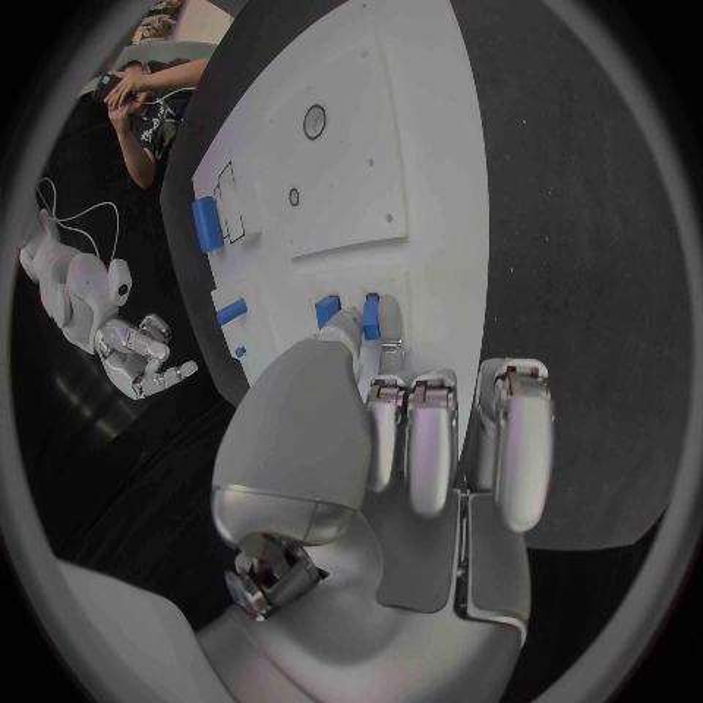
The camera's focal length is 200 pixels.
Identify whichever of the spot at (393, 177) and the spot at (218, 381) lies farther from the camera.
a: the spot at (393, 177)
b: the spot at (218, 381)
b
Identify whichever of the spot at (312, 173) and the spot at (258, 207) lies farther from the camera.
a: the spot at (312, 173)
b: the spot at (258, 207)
b
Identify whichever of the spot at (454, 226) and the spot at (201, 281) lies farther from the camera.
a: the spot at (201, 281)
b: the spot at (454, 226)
a
